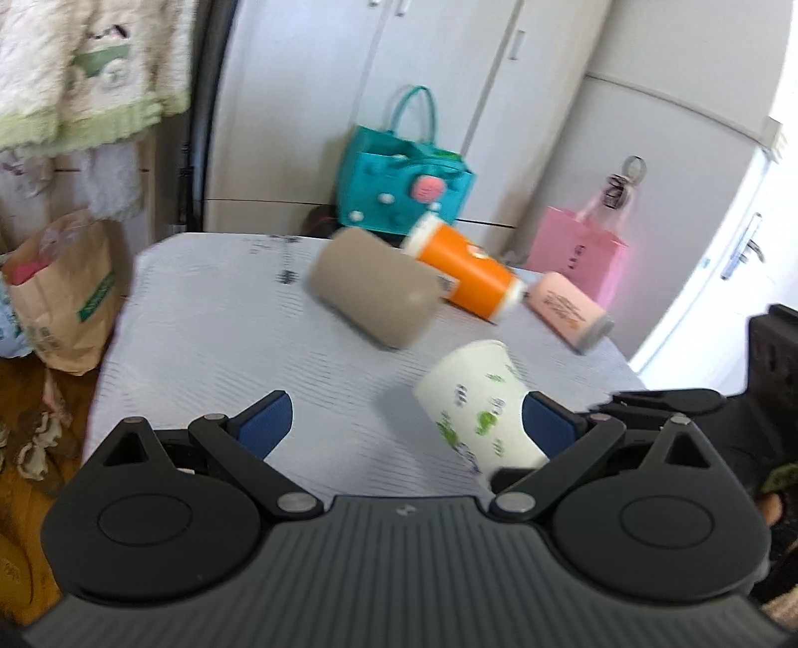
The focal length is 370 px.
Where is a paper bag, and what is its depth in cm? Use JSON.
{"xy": [87, 304], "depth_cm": 67.0}
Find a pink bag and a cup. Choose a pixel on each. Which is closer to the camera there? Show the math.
Pink bag: pixel (580, 246), depth ≈ 99.0 cm
Cup: pixel (486, 289), depth ≈ 39.9 cm
Depths: 39.9 < 99.0
Answer: cup
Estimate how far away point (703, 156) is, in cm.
65.0
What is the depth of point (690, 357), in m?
0.953
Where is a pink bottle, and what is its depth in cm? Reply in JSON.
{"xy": [561, 304], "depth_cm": 44.4}
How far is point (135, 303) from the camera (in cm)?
27.2
